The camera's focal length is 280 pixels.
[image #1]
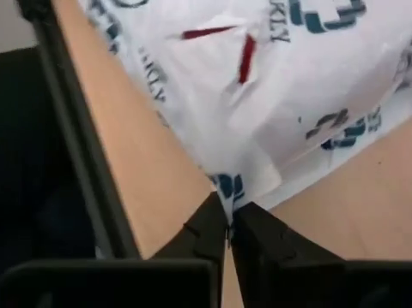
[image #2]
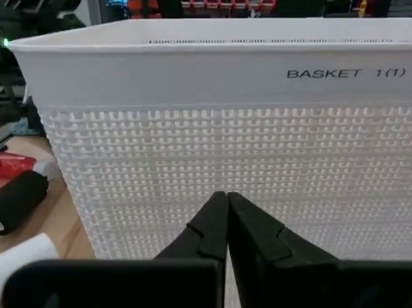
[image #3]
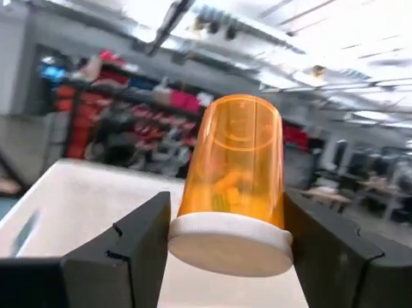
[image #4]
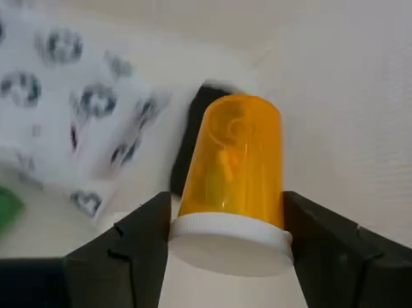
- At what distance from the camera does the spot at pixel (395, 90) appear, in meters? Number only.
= 0.316
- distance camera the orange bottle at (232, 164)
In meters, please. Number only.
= 0.093
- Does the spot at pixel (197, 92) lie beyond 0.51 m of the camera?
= no
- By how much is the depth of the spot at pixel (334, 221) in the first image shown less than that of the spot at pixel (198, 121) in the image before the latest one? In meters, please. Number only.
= 2.220
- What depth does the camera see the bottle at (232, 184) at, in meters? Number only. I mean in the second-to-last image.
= 0.091
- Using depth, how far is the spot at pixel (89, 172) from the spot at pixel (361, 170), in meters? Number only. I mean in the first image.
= 0.132
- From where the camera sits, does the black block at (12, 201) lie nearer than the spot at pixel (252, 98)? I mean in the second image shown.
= no
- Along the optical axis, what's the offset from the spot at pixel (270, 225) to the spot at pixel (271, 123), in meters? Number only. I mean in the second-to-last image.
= 0.025
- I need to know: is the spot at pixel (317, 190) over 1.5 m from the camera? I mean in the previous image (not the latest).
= yes
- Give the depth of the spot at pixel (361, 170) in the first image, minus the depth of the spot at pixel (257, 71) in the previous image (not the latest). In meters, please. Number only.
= -4.493
